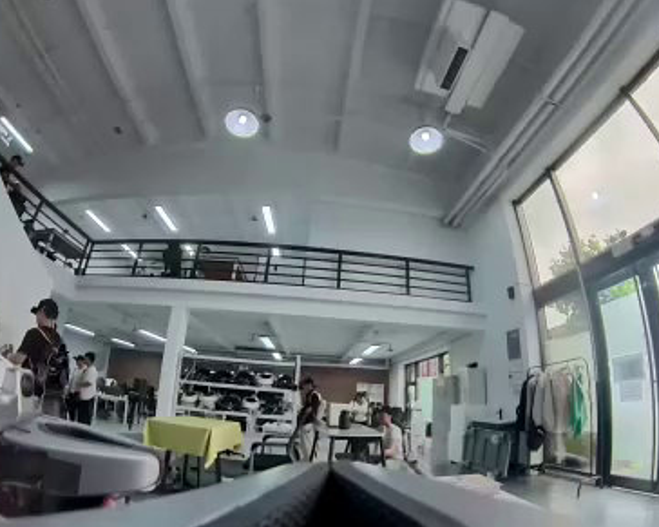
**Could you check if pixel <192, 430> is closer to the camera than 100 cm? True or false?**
False

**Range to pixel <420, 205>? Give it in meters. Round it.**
About 5.79 m

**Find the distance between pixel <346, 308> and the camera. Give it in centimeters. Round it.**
About 451 cm

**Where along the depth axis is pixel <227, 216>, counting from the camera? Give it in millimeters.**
About 7464 mm

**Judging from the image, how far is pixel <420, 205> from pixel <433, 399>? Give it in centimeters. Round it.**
About 416 cm

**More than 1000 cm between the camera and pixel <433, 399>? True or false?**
False

